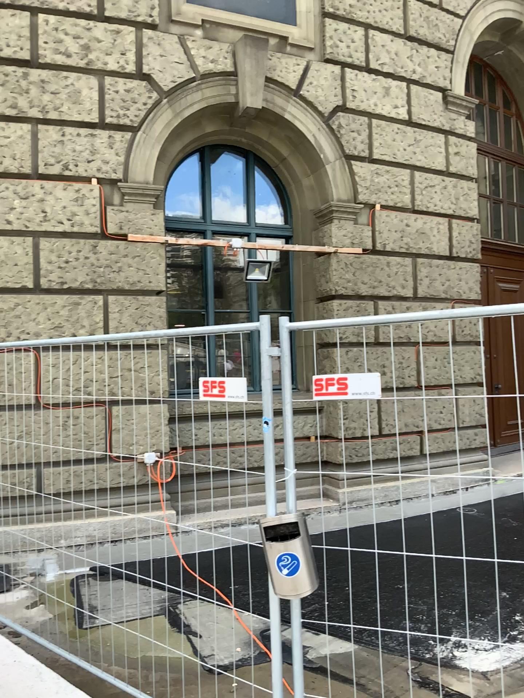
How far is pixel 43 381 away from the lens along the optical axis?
344 cm

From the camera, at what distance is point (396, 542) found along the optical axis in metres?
2.24

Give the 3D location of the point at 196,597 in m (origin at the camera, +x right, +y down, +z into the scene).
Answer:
(-0.48, 1.82, 4.23)

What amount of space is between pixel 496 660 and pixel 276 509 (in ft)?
5.15

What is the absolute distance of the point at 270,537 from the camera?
2170mm

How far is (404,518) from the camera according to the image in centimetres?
220

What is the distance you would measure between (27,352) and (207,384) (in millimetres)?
1493

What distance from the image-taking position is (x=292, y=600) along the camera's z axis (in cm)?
224

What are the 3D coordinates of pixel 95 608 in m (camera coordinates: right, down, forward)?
(-1.20, 1.87, 4.18)

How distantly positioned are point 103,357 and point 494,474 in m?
2.10

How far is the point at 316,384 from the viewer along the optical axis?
7.69 ft

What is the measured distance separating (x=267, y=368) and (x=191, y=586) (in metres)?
2.64

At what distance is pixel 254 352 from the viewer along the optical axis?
2377 mm

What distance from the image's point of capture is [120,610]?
4.17 meters

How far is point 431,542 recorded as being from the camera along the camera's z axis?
2178 mm

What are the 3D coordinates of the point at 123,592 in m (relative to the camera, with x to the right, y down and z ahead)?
(-1.02, 1.77, 4.22)
